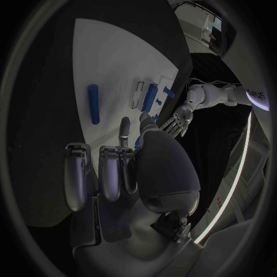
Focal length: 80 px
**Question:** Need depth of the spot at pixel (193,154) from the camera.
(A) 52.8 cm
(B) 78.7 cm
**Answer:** B

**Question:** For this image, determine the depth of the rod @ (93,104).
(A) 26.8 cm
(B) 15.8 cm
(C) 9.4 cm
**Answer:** C

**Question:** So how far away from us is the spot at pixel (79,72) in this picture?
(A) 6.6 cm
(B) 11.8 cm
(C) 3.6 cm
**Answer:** A

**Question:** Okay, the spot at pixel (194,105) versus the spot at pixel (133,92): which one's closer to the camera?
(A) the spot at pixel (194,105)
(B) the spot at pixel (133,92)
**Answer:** B

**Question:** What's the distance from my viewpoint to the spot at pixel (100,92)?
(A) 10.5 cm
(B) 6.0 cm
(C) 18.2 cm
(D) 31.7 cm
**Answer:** A

